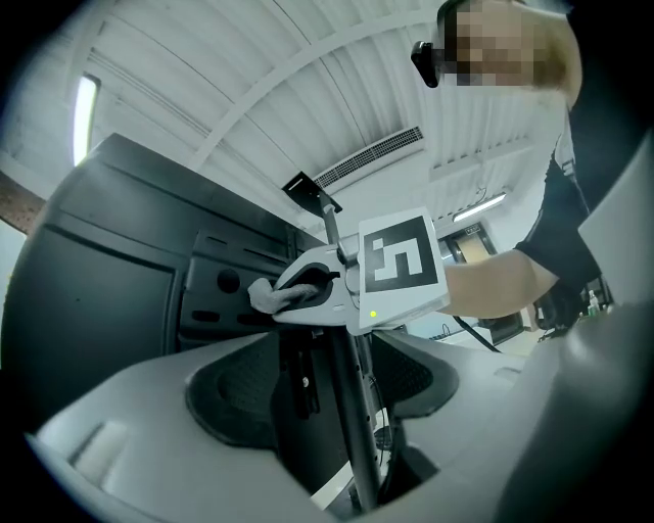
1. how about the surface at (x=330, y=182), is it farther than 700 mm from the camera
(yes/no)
Yes
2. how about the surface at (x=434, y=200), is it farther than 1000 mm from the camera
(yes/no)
Yes
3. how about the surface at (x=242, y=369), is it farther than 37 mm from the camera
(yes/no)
Yes
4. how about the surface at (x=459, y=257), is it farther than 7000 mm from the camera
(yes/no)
No
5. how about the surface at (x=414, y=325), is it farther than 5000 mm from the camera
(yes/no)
No
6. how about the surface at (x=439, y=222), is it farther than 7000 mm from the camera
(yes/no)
No
